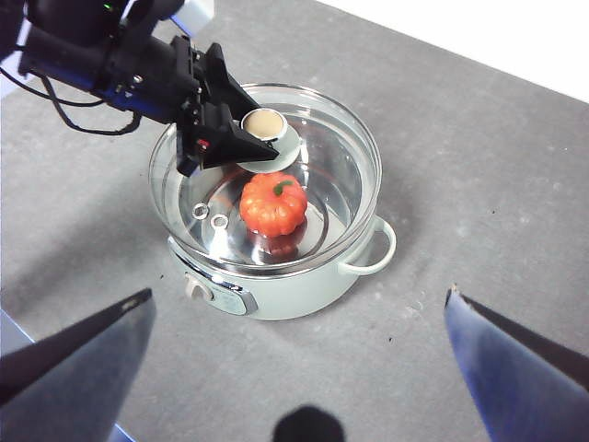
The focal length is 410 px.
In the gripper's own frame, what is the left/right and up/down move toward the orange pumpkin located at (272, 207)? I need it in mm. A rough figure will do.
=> left: 32 / down: 85
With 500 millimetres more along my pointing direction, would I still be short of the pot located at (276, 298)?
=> no
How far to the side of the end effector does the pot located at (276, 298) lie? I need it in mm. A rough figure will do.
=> left: 25
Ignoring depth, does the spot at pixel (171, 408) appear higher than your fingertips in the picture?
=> no
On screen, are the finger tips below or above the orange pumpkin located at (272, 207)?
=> below
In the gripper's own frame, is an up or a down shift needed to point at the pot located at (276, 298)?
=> down
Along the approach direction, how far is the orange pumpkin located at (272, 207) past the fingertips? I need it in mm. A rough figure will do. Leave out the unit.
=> 329
